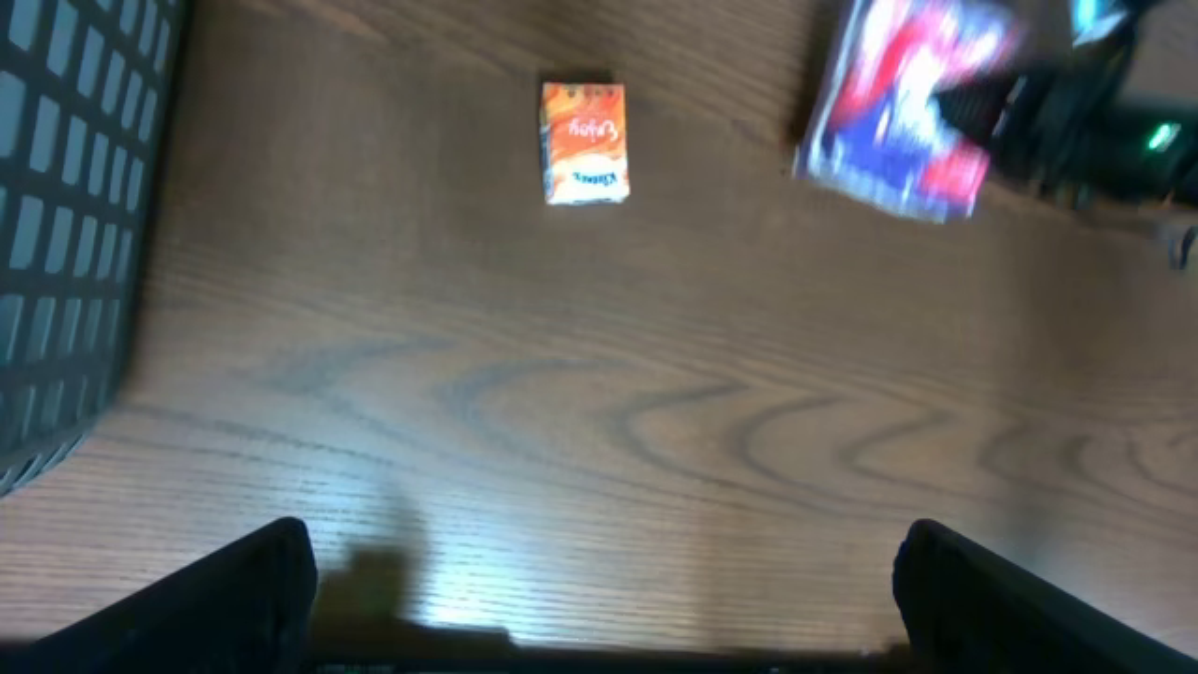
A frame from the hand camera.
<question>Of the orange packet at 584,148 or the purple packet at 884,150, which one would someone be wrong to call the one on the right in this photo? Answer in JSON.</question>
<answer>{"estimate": "the orange packet"}</answer>
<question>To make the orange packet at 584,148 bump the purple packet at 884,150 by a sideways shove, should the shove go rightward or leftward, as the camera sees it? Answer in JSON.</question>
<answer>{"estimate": "rightward"}</answer>
